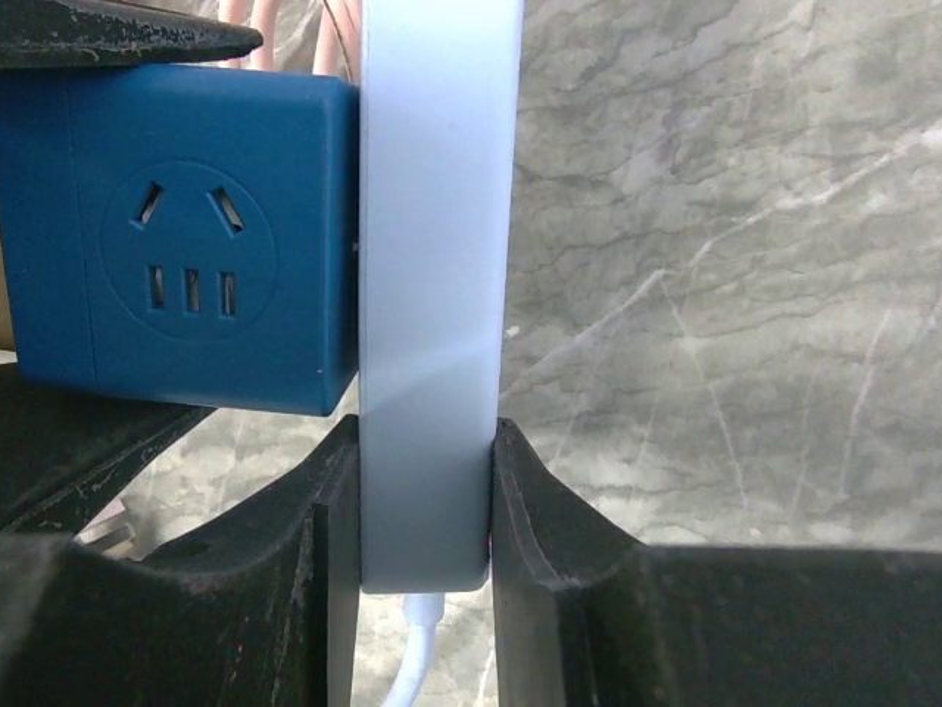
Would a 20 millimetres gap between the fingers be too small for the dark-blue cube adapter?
yep

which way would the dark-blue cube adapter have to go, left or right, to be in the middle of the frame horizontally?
right

